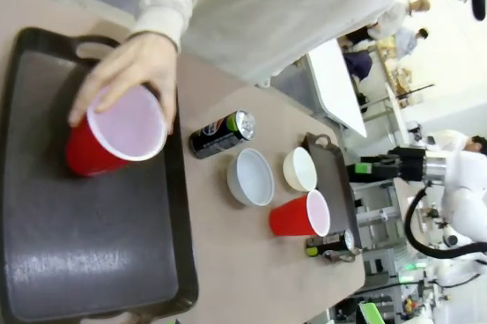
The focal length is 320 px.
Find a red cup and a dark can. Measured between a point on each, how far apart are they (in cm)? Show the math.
Red cup: at (303, 217), depth ≈ 62.4 cm
Dark can: at (232, 130), depth ≈ 48.1 cm
Gap in the image plane ≈ 19.1 cm
Depth gap = 62.4 − 48.1 = 14.3 cm
Total distance = √(gap in the image plane² + depth gap²) = √(19.1² + 14.3²) = 23.9 cm
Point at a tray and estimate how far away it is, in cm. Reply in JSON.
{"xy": [99, 246], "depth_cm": 36.5}
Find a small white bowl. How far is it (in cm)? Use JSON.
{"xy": [250, 175], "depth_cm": 63.3}
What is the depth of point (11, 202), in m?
0.281
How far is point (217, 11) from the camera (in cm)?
57.3
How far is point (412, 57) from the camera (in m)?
3.640
